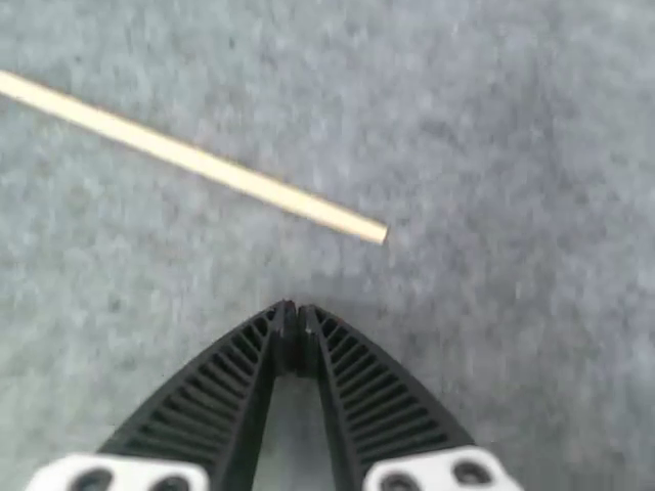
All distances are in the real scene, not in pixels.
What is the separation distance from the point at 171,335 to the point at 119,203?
0.045m

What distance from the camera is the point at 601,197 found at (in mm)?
149

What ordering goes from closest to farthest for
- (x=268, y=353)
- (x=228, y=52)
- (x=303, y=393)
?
(x=268, y=353)
(x=303, y=393)
(x=228, y=52)

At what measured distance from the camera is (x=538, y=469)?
133 mm

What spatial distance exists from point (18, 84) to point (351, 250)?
123mm

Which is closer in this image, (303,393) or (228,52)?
(303,393)

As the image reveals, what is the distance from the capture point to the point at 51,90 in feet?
0.500

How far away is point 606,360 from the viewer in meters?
0.139

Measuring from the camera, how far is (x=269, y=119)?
0.152m

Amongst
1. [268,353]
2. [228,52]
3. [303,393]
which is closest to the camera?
[268,353]

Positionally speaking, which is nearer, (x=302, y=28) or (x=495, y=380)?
(x=495, y=380)

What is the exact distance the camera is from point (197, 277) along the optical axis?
0.142 metres

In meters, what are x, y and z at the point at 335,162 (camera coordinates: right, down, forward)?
(-0.001, -0.027, 0.150)

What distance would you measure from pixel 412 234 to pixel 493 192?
30mm

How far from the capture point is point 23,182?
146 mm

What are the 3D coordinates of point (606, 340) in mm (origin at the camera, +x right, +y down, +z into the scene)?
(81, 29, 140)

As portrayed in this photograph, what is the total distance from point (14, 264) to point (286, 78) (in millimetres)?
103

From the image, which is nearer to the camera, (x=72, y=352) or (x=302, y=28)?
(x=72, y=352)

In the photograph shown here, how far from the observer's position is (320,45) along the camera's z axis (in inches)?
6.24

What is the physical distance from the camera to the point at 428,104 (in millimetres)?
154

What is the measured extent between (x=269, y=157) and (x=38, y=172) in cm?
7.3

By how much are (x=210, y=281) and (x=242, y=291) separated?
0.033 ft

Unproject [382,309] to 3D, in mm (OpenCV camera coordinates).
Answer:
(14, 19, 141)
